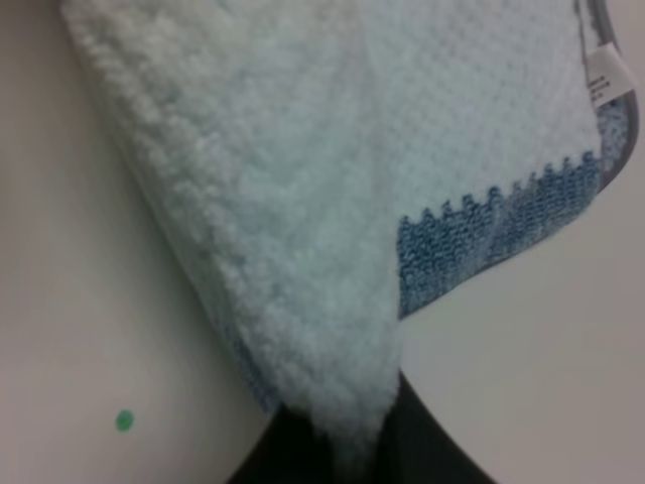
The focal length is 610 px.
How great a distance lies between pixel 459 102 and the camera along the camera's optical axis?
0.726ft

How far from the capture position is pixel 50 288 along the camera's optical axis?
8.82 inches

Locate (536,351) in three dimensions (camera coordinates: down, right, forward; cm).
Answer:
(5.0, 9.7, 28.6)

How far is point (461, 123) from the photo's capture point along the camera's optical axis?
223 millimetres

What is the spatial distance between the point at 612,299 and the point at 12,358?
25.8cm

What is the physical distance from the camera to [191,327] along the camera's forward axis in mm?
239

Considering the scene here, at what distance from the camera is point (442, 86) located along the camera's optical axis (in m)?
0.218

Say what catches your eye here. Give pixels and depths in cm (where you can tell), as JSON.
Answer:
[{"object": "cloth", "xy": [302, 223]}, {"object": "white label", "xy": [606, 75], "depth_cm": 25.5}]

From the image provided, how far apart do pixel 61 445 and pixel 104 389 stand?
27mm

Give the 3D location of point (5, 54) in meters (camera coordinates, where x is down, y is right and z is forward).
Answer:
(-0.062, -0.105, 0.204)

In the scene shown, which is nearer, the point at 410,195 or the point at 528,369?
the point at 410,195

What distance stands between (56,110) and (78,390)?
104mm

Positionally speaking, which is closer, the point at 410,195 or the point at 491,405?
the point at 410,195

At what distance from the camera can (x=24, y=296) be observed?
0.732 feet

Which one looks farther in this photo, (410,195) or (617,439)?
(617,439)

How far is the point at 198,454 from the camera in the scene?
0.253 meters

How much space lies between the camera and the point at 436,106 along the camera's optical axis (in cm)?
21.9
